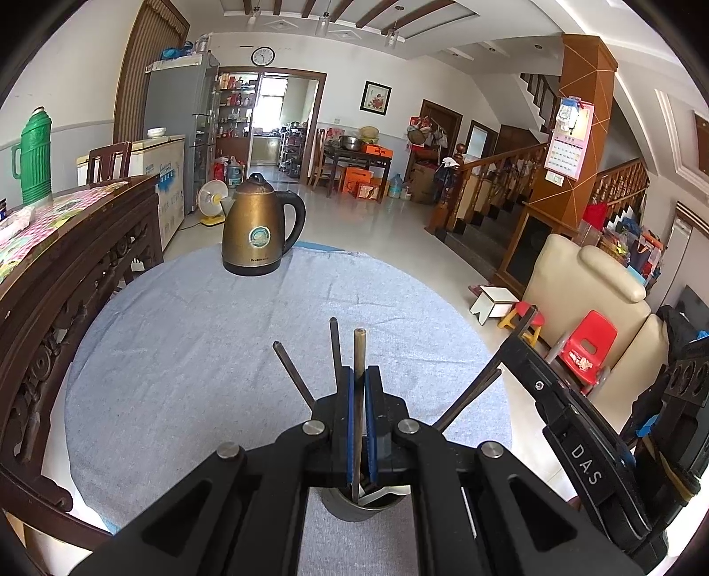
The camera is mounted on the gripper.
Okay, how far behind the blue-grey cloth at 199,355 does the bronze electric kettle at 259,231 sit? No need to be exact.

about 17 centimetres

Identify the one closer to the camera: the metal utensil cup at 359,510 or the spot at 164,445.

the metal utensil cup at 359,510

Next, the distance between the metal utensil cup at 359,510 and the blue-grey cloth at 199,355. No need to be exact.

about 35 centimetres

What depth would a depth sensor at the camera report for the spot at 436,416? No need to be exact.

about 39 centimetres

how much further is the spot at 479,267 than the spot at 543,162 from the cam
No need to be exact.

about 96 centimetres

The spot at 150,420 — depth? No need to be exact.

about 28 centimetres

